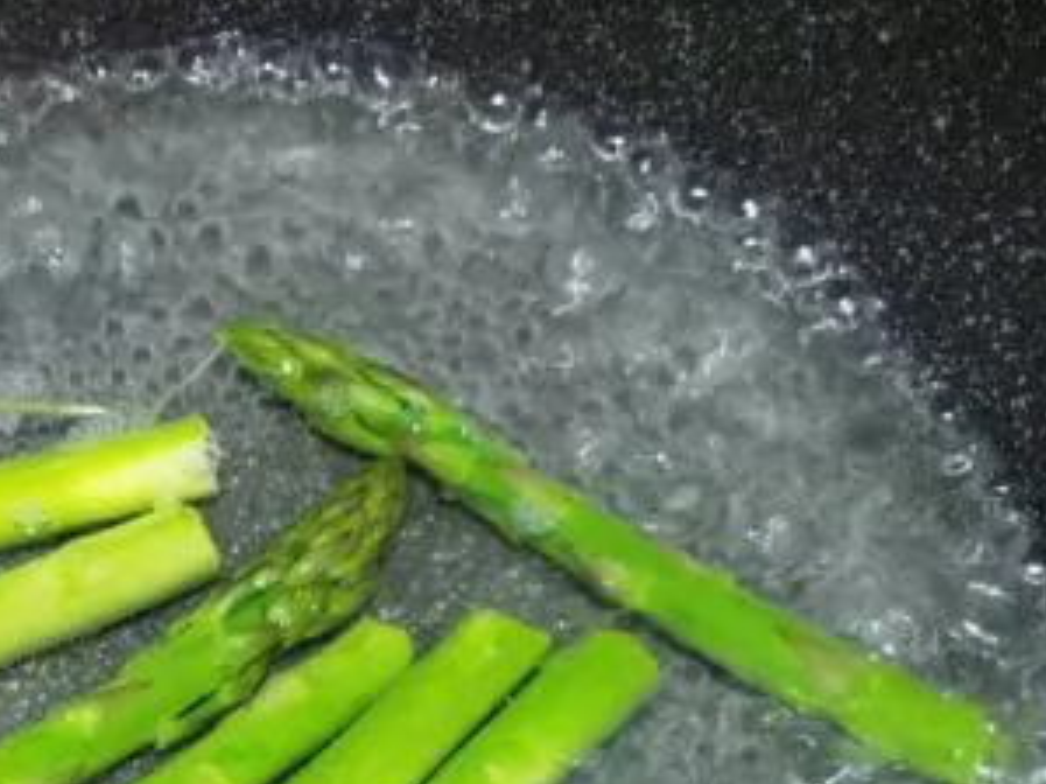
the green asparagus spear at pixel (x=624, y=558) depth value - 51.8 centimetres
3D dist point (x=529, y=761) to the green asparagus spear at pixel (x=624, y=558) - 3.6 centimetres
camera range to point (x=295, y=764) - 50.7 centimetres
lens-to-point (x=529, y=761) distance - 50.3 centimetres
camera depth of point (x=645, y=425) - 54.2 centimetres
